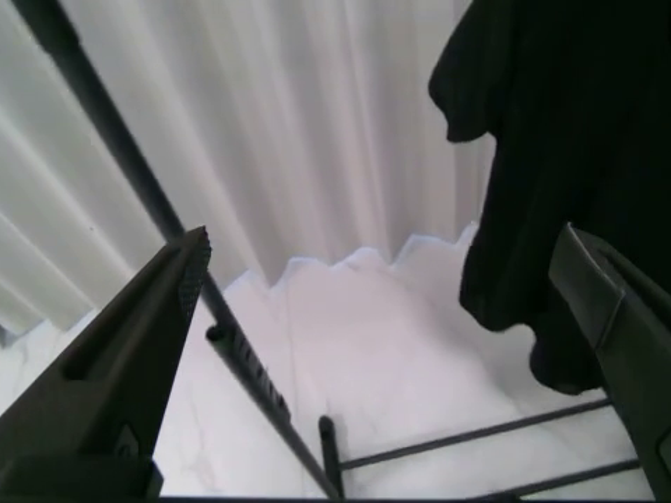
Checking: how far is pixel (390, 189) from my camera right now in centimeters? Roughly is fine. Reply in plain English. About 137 centimetres.
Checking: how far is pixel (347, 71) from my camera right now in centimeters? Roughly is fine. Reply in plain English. About 110 centimetres.
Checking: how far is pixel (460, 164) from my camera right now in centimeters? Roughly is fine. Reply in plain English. About 129 centimetres.
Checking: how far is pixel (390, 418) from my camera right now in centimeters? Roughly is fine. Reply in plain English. About 116 centimetres.
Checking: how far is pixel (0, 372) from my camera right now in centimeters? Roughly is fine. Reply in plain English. About 145 centimetres.
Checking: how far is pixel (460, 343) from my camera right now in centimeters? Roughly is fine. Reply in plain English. About 126 centimetres.
